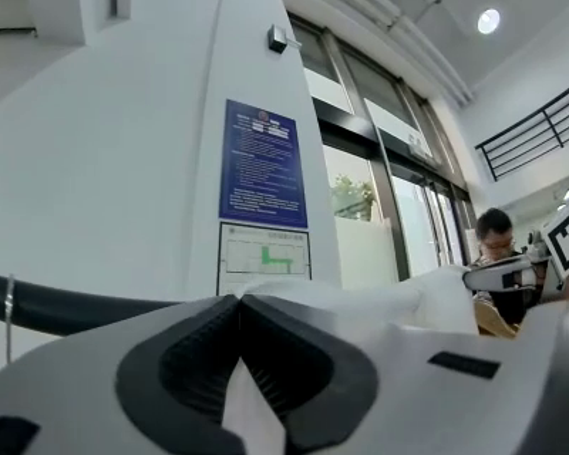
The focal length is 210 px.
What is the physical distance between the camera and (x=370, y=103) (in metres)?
2.262

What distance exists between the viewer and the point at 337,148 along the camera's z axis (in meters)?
1.540

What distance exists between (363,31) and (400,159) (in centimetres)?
205.7

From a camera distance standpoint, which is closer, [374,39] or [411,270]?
[411,270]

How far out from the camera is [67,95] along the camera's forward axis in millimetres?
366

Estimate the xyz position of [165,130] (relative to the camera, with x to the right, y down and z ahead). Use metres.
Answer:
(-0.347, -0.287, 0.527)

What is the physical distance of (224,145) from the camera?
2.015 feet

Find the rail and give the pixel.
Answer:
[64,303]

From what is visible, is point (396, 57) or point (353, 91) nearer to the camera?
point (353, 91)

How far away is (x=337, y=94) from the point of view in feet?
5.997

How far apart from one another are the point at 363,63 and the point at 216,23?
2.820 meters

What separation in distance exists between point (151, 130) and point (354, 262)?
4.041 feet

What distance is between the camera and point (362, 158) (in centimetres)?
168.8

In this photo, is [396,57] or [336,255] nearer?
[336,255]

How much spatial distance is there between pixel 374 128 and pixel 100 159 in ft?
6.274

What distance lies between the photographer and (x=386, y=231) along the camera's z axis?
5.079 ft

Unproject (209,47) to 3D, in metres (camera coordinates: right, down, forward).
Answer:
(-0.294, -0.785, 0.697)

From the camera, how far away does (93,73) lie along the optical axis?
41.8 centimetres
